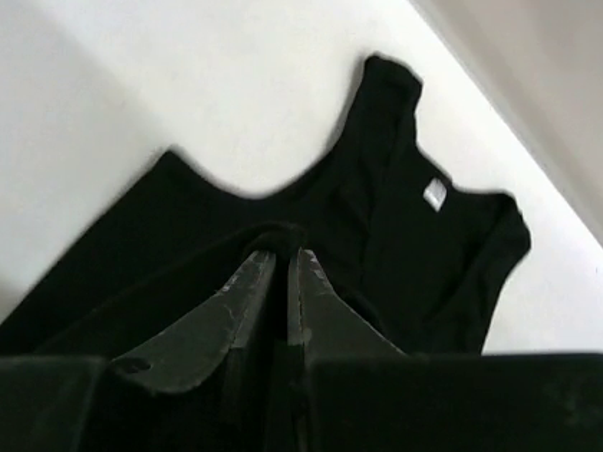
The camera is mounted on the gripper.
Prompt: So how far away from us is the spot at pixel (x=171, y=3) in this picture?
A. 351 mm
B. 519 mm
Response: A

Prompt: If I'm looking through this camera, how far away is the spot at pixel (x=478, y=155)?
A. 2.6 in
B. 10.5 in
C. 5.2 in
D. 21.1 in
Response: D

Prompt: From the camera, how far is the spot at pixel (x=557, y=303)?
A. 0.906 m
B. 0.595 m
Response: B

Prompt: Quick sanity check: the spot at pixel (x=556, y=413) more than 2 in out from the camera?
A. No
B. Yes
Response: A

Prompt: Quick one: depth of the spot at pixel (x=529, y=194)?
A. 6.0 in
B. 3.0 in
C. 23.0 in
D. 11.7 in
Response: C

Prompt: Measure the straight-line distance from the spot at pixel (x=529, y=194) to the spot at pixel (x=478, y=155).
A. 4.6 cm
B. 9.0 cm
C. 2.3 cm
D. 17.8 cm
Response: B

